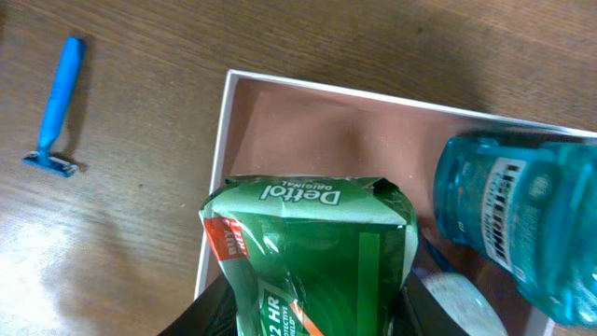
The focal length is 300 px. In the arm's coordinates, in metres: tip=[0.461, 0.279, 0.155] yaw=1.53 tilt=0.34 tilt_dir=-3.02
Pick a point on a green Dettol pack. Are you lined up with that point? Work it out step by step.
Green Dettol pack: pixel (312, 236)
Spot straight below the gripper: (295, 278)
Gap right in the image ≈ 0.005 m
Gap up in the image ≈ 0.020 m
Image right, in the arm's axes = (cos(yaw), sin(yaw)) = (cos(1.53), sin(1.53)) = (0.041, 0.999)
Image up, in the arm's axes = (-sin(yaw), cos(yaw)) = (-0.999, 0.041)
Move = gap right × image right + gap up × image up = 0.005 × (0.041, 0.999) + 0.020 × (-0.999, 0.041) = (-0.020, 0.006) m
Target = tip + move = (0.461, 0.279) + (-0.020, 0.006) = (0.441, 0.285) m
Length of the move = √((-0.020)² + 0.006²) = 0.021 m
Lined up (within 0.02 m)? 0.021 ≥ 0.02, so no
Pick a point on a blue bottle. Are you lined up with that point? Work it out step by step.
Blue bottle: pixel (515, 194)
Spot straight below the gripper: (295, 278)
Gap right in the image ≈ 0.102 m
Gap up in the image ≈ 0.017 m
Image right, in the arm's axes = (cos(yaw), sin(yaw)) = (cos(1.53), sin(1.53)) = (0.041, 0.999)
Image up, in the arm's axes = (-sin(yaw), cos(yaw)) = (-0.999, 0.041)
Move = gap right × image right + gap up × image up = 0.102 × (0.041, 0.999) + 0.017 × (-0.999, 0.041) = (-0.013, 0.103) m
Target = tip + move = (0.461, 0.279) + (-0.013, 0.103) = (0.448, 0.382) m
Length of the move = √((-0.013)² + 0.103²) = 0.104 m
Lined up (within 0.02 m)? 0.104 ≥ 0.02, so no
